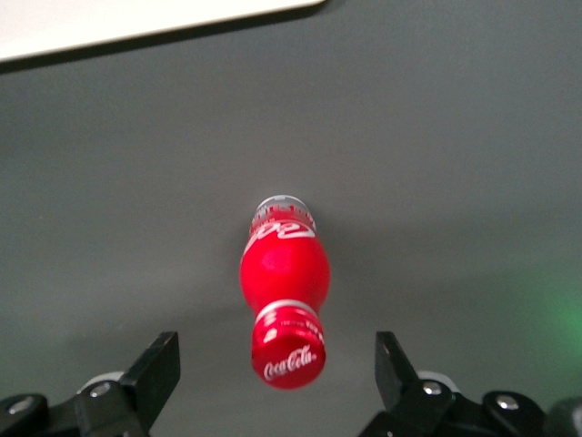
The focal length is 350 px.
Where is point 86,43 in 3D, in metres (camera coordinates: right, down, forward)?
(-0.154, -0.130, 0.256)

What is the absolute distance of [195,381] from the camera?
34.2cm

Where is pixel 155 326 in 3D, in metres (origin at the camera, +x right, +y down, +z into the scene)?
(-0.130, 0.100, 0.324)

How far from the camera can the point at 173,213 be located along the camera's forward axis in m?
0.30

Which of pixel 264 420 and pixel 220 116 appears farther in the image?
pixel 264 420

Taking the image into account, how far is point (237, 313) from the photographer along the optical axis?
328mm

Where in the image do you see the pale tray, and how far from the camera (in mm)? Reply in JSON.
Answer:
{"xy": [136, 23], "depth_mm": 256}

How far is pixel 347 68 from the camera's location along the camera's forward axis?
280mm

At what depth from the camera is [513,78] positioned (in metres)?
0.29

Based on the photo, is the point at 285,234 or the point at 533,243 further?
the point at 533,243

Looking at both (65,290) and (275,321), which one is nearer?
(275,321)

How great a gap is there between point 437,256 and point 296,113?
7.31 inches

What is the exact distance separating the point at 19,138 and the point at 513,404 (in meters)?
0.35

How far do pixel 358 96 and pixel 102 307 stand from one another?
0.957 ft

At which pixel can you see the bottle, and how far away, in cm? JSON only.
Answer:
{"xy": [285, 288], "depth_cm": 17.5}

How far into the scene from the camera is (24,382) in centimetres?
32.6

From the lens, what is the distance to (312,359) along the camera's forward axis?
149mm

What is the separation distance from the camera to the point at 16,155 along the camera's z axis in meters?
0.28

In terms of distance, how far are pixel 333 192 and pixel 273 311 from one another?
16.7cm
